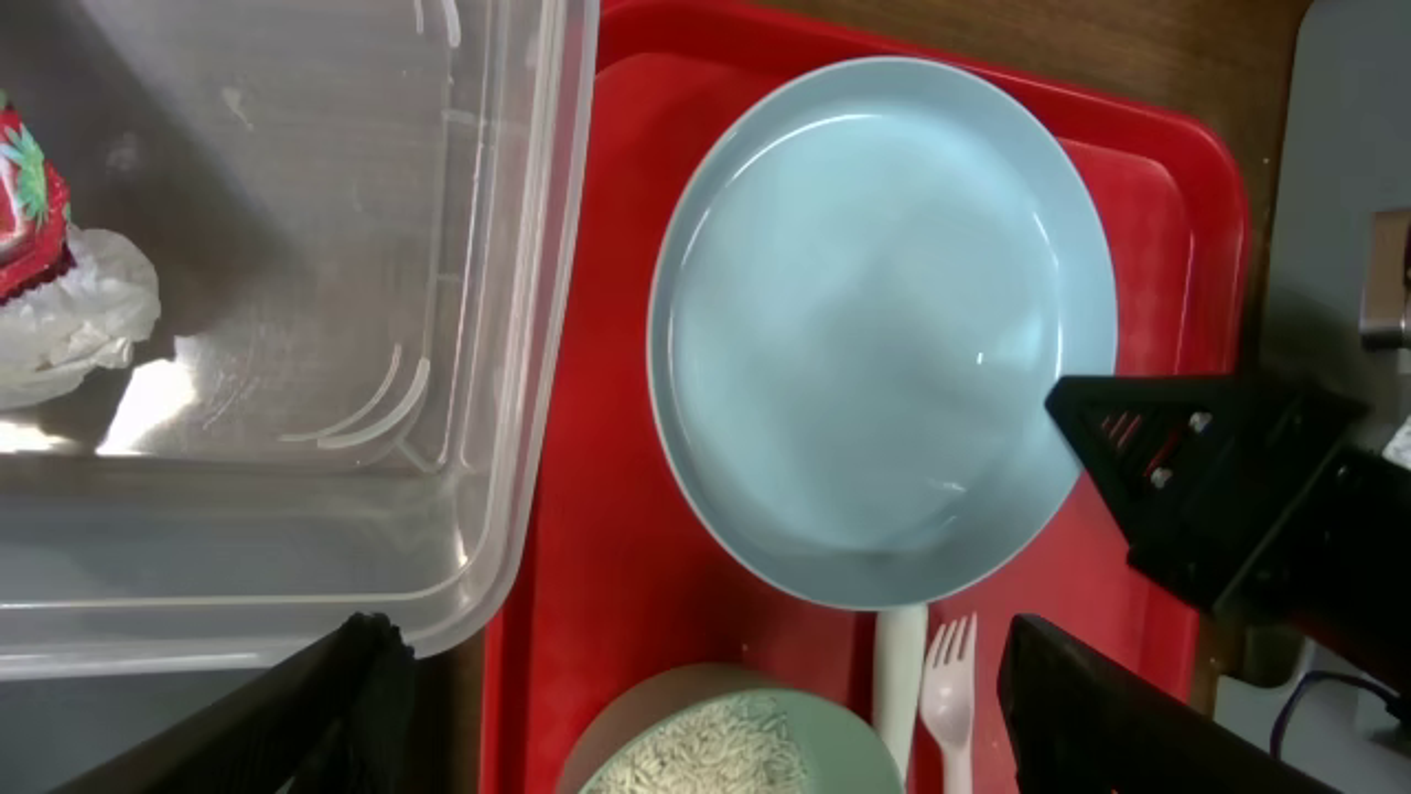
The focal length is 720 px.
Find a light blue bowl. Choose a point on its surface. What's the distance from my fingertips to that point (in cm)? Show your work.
Where the fingertips would meet: pixel (699, 652), depth: about 9.5 cm
Light blue bowl: pixel (885, 296), depth: about 25.4 cm
Forward = object depth - fingertip depth = 25.4 - 9.5 = 15.9 cm
Right of the fingertips: about 6.4 cm
Down from the fingertips: about -7.0 cm
Total distance = sqrt(forward^2 + right^2 + down^2) = sqrt(15.9^2 + 6.4^2 + (-7.0)^2) = 18.5 cm
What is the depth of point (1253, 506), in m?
0.182
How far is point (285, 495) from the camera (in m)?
0.201
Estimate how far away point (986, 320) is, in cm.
26.6
